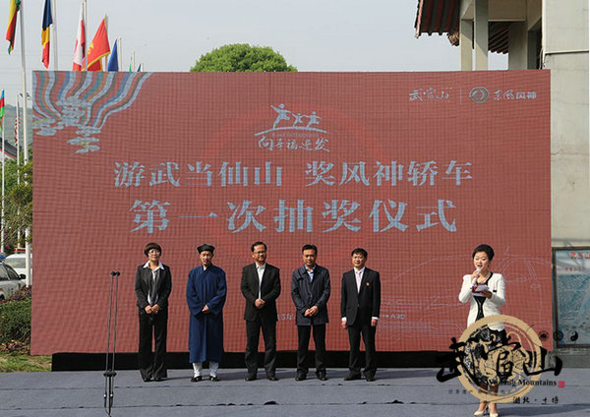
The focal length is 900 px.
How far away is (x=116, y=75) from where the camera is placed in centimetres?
1088

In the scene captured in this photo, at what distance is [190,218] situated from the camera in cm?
1082

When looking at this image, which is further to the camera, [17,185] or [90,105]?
[17,185]

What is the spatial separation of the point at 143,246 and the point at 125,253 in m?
0.22

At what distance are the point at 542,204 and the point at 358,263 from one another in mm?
2398

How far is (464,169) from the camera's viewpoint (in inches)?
425

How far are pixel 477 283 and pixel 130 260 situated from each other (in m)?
4.69

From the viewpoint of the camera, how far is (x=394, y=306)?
35.3ft

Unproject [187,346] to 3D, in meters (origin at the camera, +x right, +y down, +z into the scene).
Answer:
(-1.29, 1.65, 10.75)

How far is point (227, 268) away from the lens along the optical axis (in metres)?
10.8

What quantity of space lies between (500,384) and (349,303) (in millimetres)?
2638

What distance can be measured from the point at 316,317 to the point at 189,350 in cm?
155

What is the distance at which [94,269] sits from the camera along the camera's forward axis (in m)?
10.8

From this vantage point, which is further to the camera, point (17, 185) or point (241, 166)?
point (17, 185)

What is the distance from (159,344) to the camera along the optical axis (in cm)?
1013

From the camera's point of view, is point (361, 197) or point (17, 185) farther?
point (17, 185)

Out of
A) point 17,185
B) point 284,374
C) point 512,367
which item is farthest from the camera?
point 17,185

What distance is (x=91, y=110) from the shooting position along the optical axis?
10.8 metres

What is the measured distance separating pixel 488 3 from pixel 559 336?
8.79 meters

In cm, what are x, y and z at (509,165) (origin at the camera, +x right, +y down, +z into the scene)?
(257, -51, 1077)

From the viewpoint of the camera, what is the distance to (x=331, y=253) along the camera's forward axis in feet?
35.4

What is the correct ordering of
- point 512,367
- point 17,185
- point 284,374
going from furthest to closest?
1. point 17,185
2. point 284,374
3. point 512,367

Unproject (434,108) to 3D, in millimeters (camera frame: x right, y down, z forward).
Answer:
(1674, -1201, 10836)
